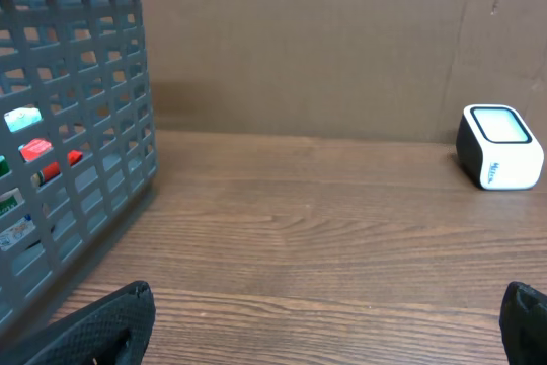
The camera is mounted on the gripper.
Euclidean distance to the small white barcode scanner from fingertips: 43.2 cm
